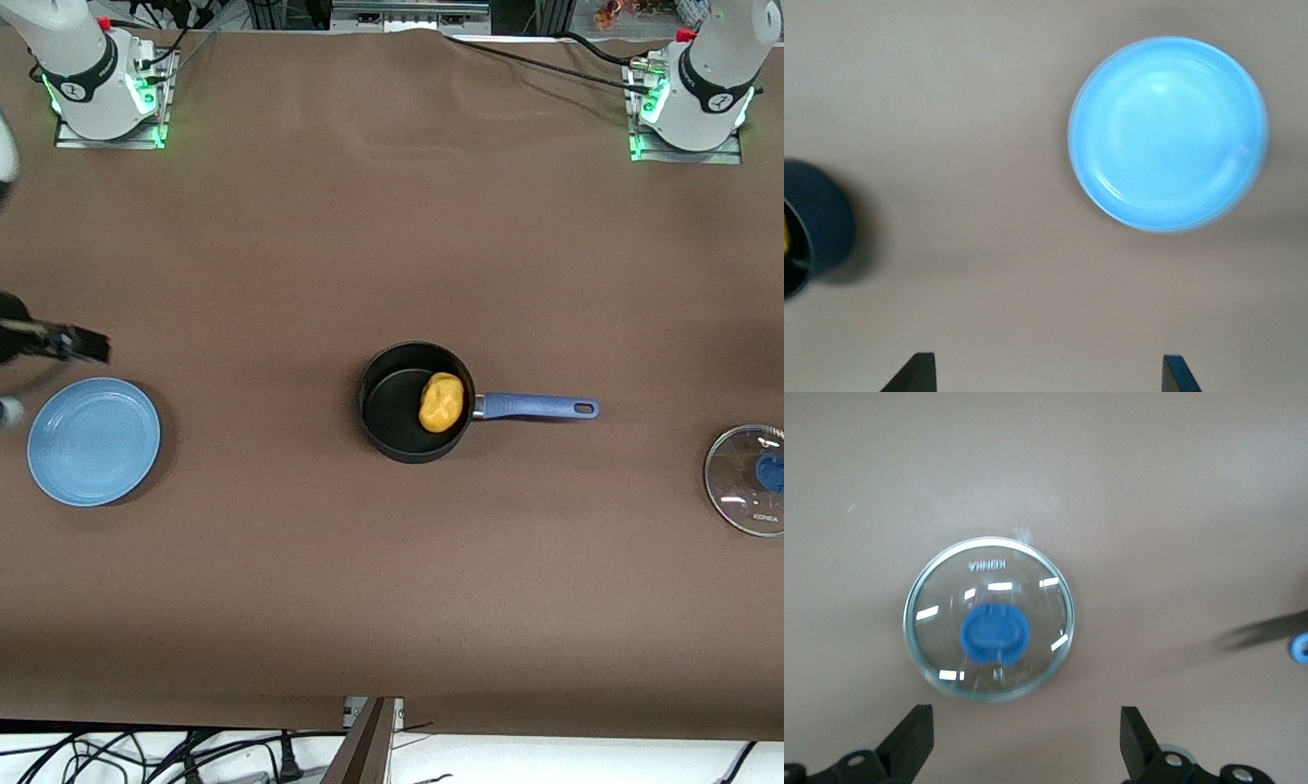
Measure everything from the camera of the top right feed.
1. Measured only along the gripper's pointing direction, how far away from the fingertips is the pot seen at (813,233)? Answer in a sentence.
Along where the gripper points, the separation between its tips and the pot seen at (813,233) is 278 millimeters.
2. Would you say the end effector should go up or down, in its camera view, to point directly at the pot seen at (813,233)? Answer in a sentence.
In image space, the end effector points at the pot seen at (813,233) after moving up.
3. How far left or right of the fingertips is the pot seen at (813,233)? Answer in a sentence.
For the fingers to line up with the pot seen at (813,233), the hand should shift 289 millimeters left.
